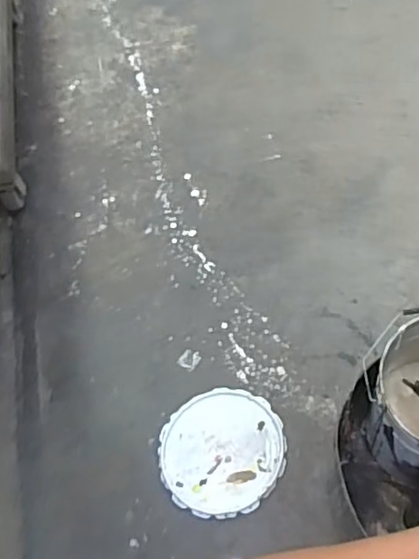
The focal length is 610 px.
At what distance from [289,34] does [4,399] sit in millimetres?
1543

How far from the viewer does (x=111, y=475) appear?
1.54m

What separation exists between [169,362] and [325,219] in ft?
2.04

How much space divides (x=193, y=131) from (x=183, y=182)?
202 millimetres

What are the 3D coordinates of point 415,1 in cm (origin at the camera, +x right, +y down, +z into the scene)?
(77.4, -104.8, 217.3)

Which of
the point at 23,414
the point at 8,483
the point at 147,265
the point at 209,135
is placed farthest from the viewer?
the point at 209,135

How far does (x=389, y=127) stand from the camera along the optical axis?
1.97 meters

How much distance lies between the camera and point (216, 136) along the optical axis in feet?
6.56

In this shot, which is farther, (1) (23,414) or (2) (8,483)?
(1) (23,414)

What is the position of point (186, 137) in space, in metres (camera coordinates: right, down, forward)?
(-0.066, -0.462, 2.011)

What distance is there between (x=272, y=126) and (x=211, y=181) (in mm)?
300

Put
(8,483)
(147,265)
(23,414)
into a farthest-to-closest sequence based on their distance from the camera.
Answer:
(147,265) → (23,414) → (8,483)

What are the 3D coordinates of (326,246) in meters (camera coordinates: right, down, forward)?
(0.343, -0.097, 1.741)

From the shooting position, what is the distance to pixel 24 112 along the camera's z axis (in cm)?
210.2

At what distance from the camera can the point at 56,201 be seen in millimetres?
1952

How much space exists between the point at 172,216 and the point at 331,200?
1.586 ft

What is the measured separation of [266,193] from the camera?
186.5 centimetres

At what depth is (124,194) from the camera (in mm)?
1927

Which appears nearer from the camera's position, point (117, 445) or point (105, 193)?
point (117, 445)

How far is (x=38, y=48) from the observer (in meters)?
2.25

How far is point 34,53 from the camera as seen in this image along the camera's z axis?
224.1cm

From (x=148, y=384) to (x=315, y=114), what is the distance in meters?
1.05

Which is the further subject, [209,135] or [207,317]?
[209,135]
